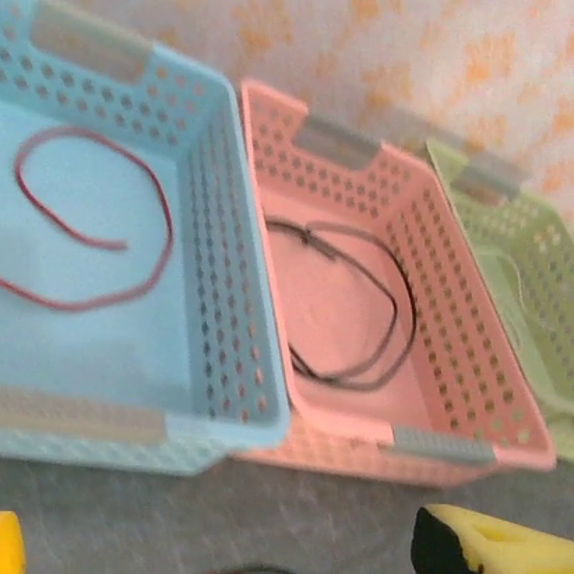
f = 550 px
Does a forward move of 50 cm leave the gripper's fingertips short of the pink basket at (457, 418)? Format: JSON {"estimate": false}
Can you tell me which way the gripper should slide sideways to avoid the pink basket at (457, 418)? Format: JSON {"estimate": "left"}
